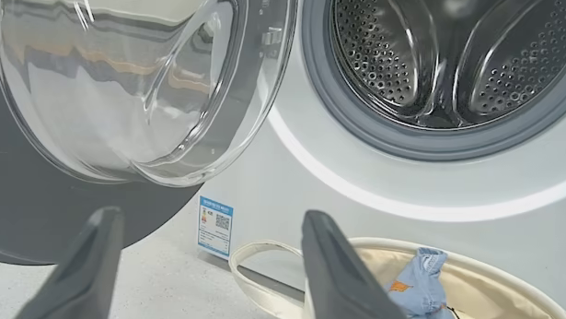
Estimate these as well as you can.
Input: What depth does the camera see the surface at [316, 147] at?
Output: 67.7cm.
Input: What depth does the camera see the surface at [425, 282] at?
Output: 55.9cm.
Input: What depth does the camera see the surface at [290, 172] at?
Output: 69.1cm.
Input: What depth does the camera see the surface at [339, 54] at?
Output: 62.9cm.
